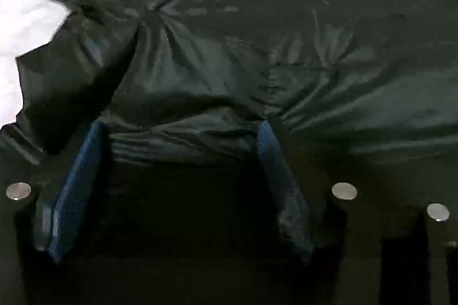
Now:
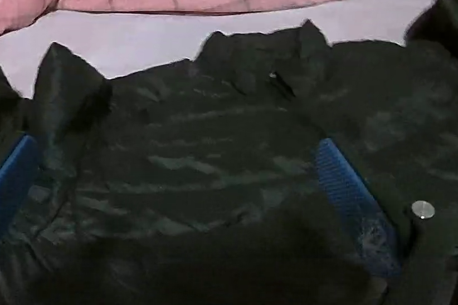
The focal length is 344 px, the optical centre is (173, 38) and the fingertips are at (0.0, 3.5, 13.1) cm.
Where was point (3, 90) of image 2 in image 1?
out of view
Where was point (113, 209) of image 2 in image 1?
out of view
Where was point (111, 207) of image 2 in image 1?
out of view
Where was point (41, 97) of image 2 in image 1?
out of view
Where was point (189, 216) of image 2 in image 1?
[343, 4]
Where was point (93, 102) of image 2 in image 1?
out of view
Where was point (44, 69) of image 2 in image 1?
out of view
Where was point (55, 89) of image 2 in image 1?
out of view
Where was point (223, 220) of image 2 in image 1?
[380, 11]
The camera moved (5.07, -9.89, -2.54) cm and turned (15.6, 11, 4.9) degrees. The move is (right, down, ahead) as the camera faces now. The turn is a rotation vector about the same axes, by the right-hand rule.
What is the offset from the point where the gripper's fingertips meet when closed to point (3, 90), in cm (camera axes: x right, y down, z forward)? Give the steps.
Match in image 1: out of view, so can't triangulate
Estimated depth ≈ 32.8 cm
Right of the camera ≈ -18.0 cm
Down from the camera ≈ 5.5 cm
From the fingertips = (right, down, depth) - fingertips = (-18.0, 5.5, 32.8) - (0.0, 3.5, 13.1) = (-18.0, 2.0, 19.7) cm
Between the fingers? no
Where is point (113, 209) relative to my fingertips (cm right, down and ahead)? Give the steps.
Match in image 1: out of view, so can't triangulate
Estimated depth ≈ 21.5 cm
Right of the camera ≈ -4.2 cm
Down from the camera ≈ 11.9 cm
From the fingertips = (right, down, depth) - fingertips = (-4.2, 11.9, 21.5) - (0.0, 3.5, 13.1) = (-4.2, 8.4, 8.4) cm
Between the fingers? no
